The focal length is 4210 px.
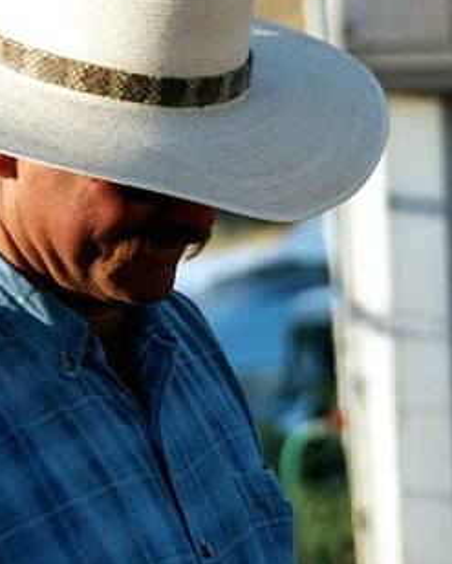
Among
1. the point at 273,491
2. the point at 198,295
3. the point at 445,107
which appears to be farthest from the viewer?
the point at 198,295

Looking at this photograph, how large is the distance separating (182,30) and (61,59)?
13 centimetres

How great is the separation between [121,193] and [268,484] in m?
0.66

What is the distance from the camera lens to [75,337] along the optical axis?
13.3 feet

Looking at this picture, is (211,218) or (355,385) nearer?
(211,218)

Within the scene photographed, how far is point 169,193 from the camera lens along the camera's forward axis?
386 centimetres

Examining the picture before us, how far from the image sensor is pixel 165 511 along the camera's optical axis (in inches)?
158

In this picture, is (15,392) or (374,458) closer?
(15,392)

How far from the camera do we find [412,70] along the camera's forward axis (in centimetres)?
896

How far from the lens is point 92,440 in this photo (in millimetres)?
3978

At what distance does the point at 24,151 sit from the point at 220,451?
1.96 feet

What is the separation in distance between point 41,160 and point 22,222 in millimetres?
184

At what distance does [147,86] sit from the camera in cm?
408

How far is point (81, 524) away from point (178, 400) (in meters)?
0.45

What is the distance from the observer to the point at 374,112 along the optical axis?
451 cm

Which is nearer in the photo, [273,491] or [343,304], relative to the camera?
[273,491]

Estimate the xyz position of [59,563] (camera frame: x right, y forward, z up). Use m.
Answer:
(-0.15, 3.79, -0.25)

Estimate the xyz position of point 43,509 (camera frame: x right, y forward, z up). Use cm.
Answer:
(-17, 381, -21)

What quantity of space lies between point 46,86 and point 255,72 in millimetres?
464

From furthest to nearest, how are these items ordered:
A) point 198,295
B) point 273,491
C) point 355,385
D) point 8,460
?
point 198,295 → point 355,385 → point 273,491 → point 8,460

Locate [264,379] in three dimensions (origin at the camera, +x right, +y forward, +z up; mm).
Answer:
(197, 21626, -502)

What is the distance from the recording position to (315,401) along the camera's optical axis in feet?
65.5

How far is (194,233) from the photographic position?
4001 millimetres
